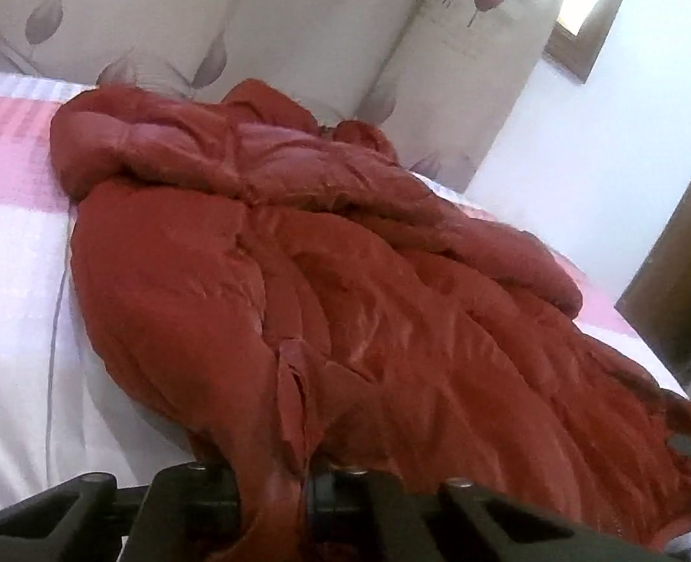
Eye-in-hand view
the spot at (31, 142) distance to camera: 370 mm
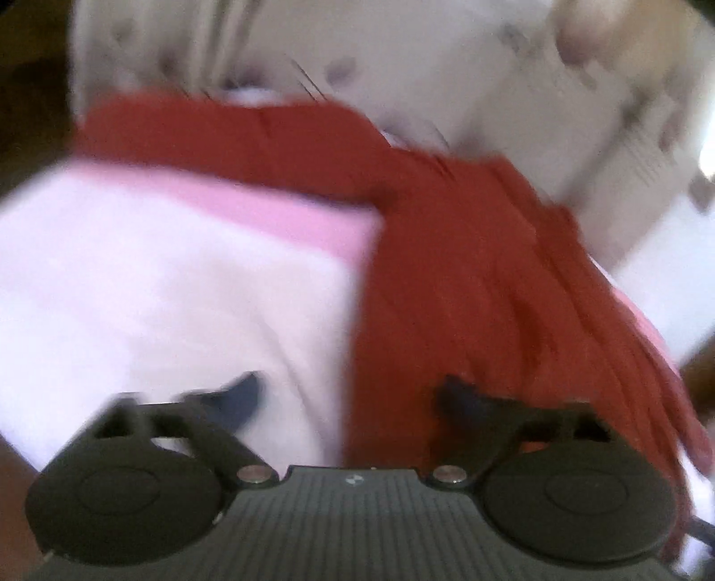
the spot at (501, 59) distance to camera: 427 mm
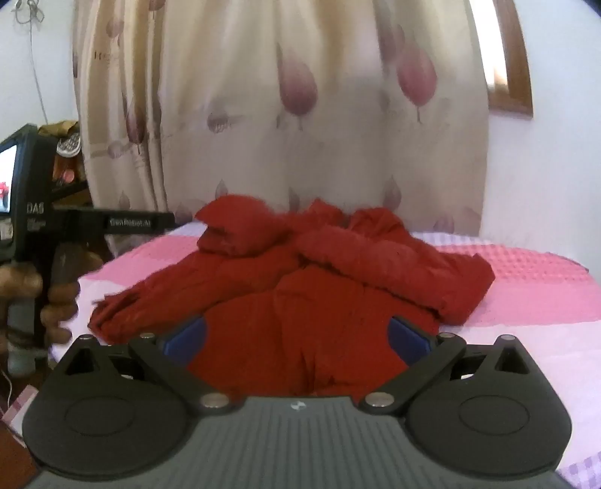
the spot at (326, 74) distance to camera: 539 mm
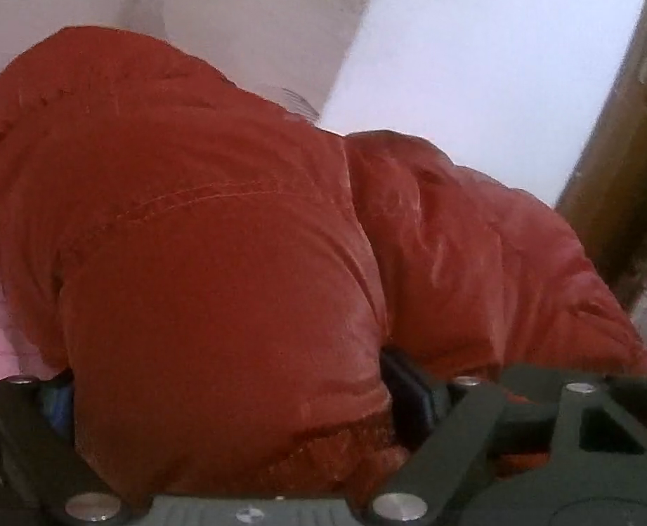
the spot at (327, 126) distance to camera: 613 mm
